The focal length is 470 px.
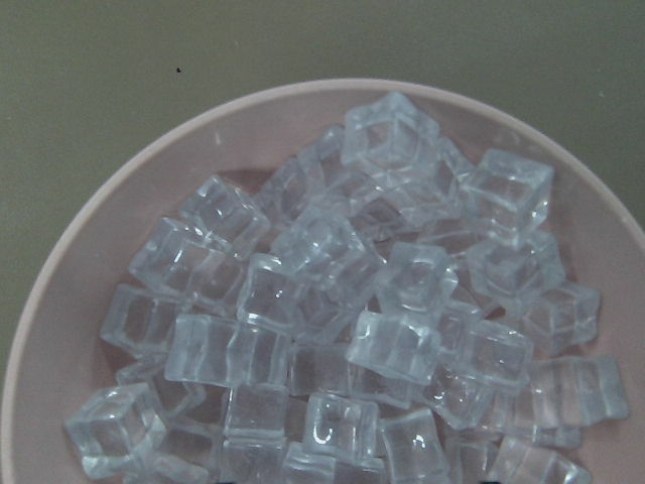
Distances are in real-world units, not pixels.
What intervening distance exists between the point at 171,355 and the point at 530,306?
0.124 meters

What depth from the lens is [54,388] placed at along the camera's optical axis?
147mm

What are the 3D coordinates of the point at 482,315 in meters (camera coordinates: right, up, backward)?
(0.056, -0.025, -0.166)

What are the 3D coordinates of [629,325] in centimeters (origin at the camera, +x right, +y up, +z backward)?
(9.8, -2.6, -15.0)

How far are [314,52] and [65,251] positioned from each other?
163mm

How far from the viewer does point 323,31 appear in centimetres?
24.4

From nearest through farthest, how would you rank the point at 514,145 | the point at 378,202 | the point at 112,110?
1. the point at 514,145
2. the point at 378,202
3. the point at 112,110

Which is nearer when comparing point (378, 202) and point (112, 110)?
point (378, 202)

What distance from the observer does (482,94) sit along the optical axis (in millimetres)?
239

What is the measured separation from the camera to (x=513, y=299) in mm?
154

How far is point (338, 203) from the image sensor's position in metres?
0.162

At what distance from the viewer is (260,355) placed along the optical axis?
174 millimetres

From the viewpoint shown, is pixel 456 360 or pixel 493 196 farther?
pixel 456 360

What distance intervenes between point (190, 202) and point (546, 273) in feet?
0.401

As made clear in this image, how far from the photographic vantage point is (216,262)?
169mm

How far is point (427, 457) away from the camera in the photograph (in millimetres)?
176

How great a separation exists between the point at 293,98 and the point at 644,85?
0.664ft

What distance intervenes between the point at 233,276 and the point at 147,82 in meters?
0.133

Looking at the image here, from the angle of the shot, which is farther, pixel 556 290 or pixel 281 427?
pixel 281 427

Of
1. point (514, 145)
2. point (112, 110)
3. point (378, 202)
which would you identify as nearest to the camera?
point (514, 145)

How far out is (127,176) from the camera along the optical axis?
0.454ft

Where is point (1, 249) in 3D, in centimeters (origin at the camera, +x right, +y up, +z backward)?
(-16.2, -0.2, -23.5)

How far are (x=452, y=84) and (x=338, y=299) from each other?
0.450 ft
